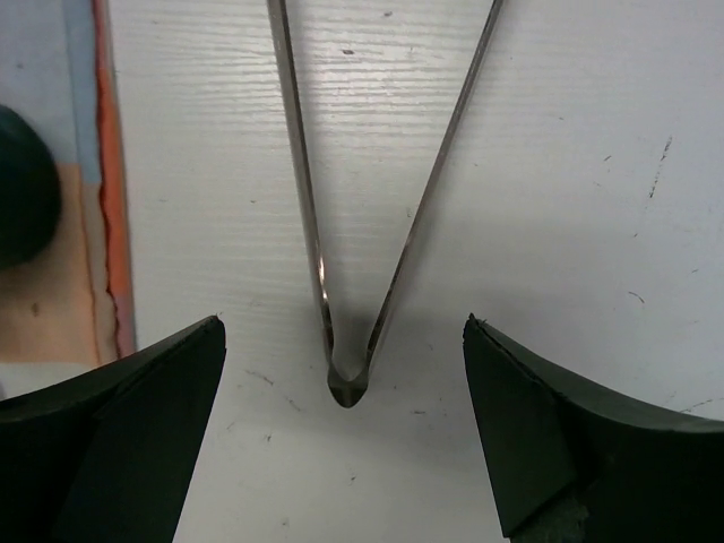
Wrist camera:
point (200, 74) camera distance ... 195 millimeters
range offset point (332, 109) behind point (72, 500) ... 122 millimeters
depth order point (597, 238) vs point (198, 517) - farther ... Point (198, 517)
point (87, 389) distance from lens ... 85 millimeters
